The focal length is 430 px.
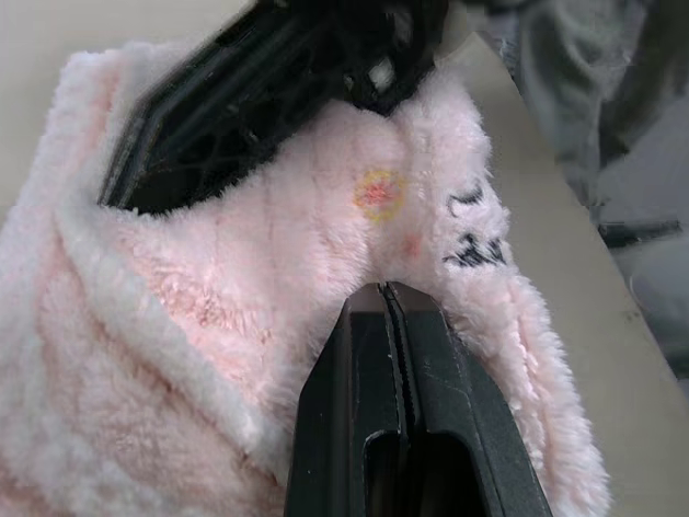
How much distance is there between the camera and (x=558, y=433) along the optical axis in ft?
0.258

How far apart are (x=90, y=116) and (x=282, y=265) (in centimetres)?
7.7

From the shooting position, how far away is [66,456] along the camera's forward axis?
6.4 cm

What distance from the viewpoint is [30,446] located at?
6.4cm

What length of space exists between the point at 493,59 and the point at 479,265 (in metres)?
0.109

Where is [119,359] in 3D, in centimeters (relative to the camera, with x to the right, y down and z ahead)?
(-3.7, 1.7, 7.1)

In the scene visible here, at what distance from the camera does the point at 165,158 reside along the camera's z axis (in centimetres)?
9.3

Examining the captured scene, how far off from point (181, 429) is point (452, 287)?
5.6cm

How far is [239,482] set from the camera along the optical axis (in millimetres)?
66

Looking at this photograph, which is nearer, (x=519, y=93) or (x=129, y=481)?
(x=129, y=481)

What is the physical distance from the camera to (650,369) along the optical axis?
0.089m

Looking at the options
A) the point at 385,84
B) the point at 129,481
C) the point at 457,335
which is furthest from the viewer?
the point at 385,84

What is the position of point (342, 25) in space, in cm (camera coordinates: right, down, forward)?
(-0.1, -5.7, 10.5)

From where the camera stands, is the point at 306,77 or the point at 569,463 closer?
the point at 569,463

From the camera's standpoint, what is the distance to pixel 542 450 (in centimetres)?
7.5

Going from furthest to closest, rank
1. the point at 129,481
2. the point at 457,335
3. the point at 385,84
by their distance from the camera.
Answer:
the point at 385,84 → the point at 457,335 → the point at 129,481

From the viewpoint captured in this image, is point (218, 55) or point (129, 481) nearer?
point (129, 481)

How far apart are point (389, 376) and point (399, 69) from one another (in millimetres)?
81

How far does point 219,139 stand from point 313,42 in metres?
0.033

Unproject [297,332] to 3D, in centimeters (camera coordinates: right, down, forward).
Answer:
(-1.0, 1.6, 9.0)

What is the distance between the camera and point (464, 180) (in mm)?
111

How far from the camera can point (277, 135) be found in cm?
10.6

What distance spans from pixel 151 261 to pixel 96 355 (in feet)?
0.078
